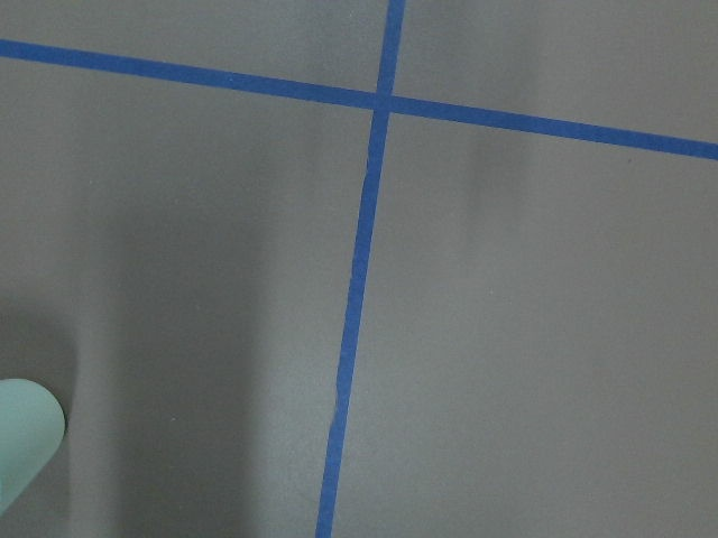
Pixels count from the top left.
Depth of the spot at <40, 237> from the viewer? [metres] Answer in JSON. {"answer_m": 0.314}
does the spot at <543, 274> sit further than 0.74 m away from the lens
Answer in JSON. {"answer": false}
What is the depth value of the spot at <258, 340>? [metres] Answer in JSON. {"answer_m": 0.325}
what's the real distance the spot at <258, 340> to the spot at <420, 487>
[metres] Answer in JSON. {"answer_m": 0.143}
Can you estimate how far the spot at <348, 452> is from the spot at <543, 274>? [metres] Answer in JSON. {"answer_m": 0.170}
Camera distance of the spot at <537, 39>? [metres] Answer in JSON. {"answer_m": 0.320}
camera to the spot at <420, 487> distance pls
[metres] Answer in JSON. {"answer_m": 0.338}
